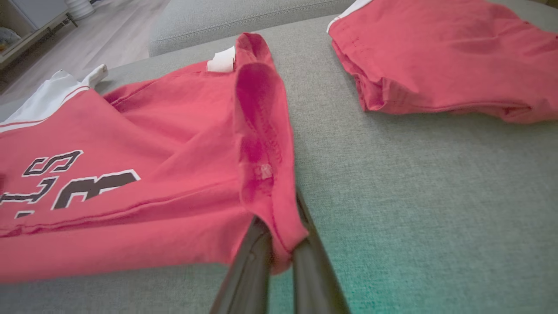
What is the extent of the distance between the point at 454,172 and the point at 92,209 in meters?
0.237

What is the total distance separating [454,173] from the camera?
0.426ft

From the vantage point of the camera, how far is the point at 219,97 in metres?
0.187

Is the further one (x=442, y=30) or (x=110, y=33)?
(x=110, y=33)

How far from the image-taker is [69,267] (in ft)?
0.408

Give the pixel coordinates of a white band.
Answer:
(352,10)

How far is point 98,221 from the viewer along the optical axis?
5.42 inches

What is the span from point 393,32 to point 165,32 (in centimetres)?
51.7

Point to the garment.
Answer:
(174,143)

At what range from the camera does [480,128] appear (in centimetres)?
14.3

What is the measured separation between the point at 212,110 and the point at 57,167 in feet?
0.497

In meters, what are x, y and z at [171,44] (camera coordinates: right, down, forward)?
(-0.245, -0.295, 0.480)

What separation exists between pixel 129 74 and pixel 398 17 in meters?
0.328

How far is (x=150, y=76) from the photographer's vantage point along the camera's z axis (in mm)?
270

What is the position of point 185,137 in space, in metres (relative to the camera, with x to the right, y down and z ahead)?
(-0.074, -0.029, 0.169)

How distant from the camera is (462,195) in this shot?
12.3 cm

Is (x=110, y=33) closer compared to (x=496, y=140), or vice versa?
(x=496, y=140)

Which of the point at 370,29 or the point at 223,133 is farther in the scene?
the point at 370,29

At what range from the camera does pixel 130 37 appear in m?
1.536
